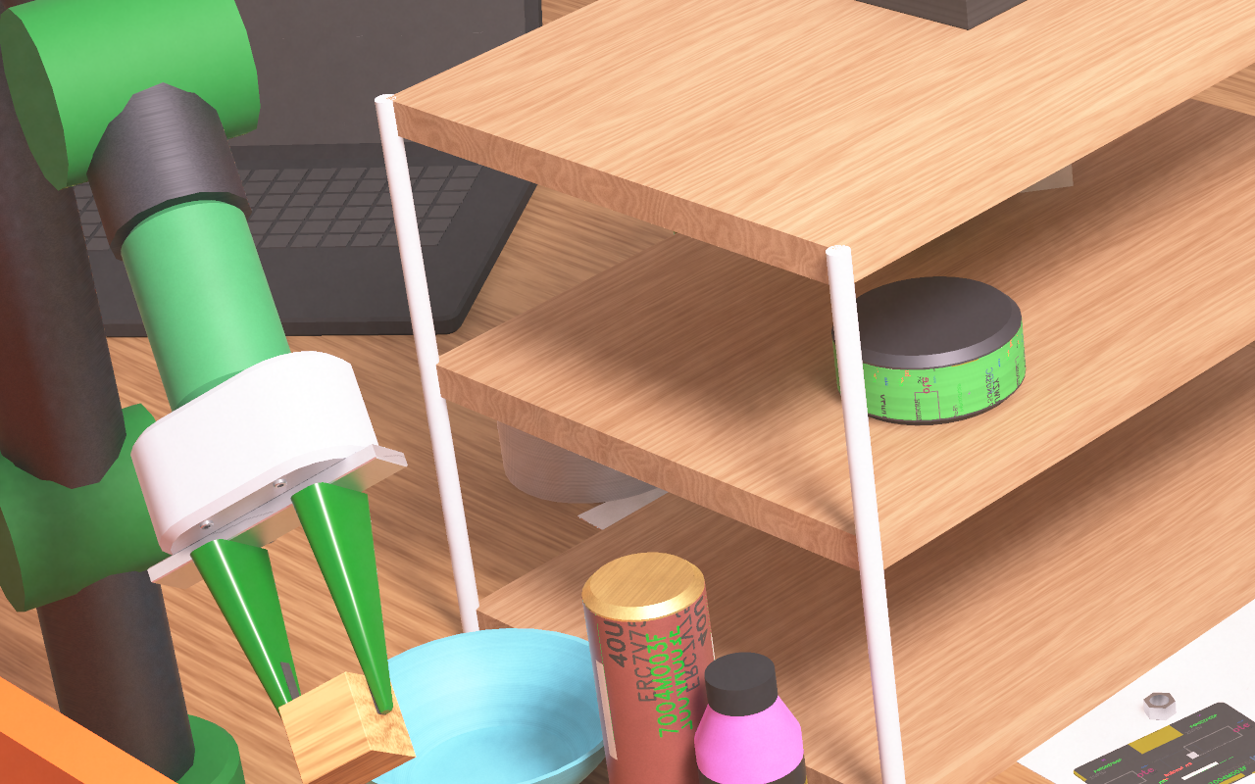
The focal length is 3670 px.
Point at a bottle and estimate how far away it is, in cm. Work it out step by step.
Position in the image: (747, 726)
Edge pixels: (702, 717), (794, 717)
Span in the image = 794 - 702 = 92 px
Physical span ≈ 3.9 cm
Distance from the camera = focal length · physical span / span in the image = 3670 · 3.9 / 92 = 155.6 cm
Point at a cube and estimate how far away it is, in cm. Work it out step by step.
Position in the image: (344, 733)
Edge pixels: (292, 749), (400, 712)
Span in the image = √((400 - 292)² + (749 - 712)²) = 114 px
Physical span ≈ 4.1 cm
Distance from the camera = focal length · physical span / span in the image = 3670 · 4.1 / 114 = 132.0 cm
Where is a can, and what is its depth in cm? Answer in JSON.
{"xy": [937, 350], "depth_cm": 160.8}
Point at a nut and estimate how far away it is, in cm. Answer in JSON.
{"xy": [1159, 706], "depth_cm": 166.7}
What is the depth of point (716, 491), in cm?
160.6
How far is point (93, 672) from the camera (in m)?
1.621
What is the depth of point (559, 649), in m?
1.724
